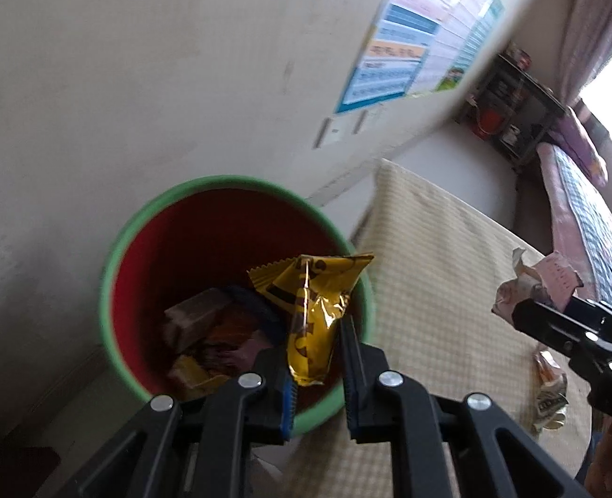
[request] Which object has the greater depth, the yellow wrapper at (x=312, y=313) or the green-rimmed red bin at (x=153, y=219)?
[reply] the green-rimmed red bin
[request] Measure the green-rimmed red bin at (x=153, y=219) to the yellow wrapper at (x=312, y=313), straight line.
[reply] 212 mm
[request] distance the spot at pixel (x=201, y=215) and the spot at pixel (x=448, y=148)
[reply] 1730 mm
[request] Estimate how far from the lens the spot at pixel (x=551, y=156) is.
[reply] 1235 mm
[request] How far away from the viewer does the spot at pixel (x=201, y=215) sit?
[reply] 300 mm
